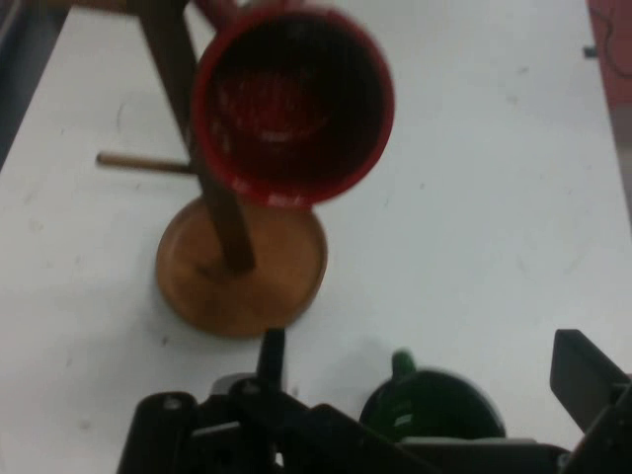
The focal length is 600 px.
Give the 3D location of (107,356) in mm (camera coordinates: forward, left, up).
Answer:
(492, 171, -99)

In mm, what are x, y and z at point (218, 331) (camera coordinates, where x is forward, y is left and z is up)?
(483, 79, -77)

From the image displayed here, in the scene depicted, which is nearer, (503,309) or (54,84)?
(503,309)

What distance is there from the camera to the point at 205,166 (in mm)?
380

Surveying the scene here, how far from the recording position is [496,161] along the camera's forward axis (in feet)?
1.860

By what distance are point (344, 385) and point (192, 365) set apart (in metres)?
0.123

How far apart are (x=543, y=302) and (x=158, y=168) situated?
0.321m

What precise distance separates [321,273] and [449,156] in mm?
183

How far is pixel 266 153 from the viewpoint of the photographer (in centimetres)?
36.4

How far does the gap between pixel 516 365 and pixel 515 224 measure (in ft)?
0.426

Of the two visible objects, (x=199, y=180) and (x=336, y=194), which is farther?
(x=199, y=180)

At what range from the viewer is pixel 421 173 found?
56.5 centimetres

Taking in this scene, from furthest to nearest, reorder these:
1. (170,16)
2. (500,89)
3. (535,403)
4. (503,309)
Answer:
1. (500,89)
2. (503,309)
3. (535,403)
4. (170,16)

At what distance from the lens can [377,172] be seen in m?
0.569

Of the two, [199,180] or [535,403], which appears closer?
[199,180]

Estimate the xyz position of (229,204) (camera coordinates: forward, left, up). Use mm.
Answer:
(423, 62, 23)

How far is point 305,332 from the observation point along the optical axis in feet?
1.609

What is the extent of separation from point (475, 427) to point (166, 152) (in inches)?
15.29

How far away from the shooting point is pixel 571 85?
60.9 centimetres

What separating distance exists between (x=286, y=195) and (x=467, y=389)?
177 millimetres

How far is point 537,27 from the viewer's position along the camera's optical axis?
0.654 metres

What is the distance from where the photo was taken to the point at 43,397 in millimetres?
478

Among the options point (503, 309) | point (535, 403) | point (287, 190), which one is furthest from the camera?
point (503, 309)
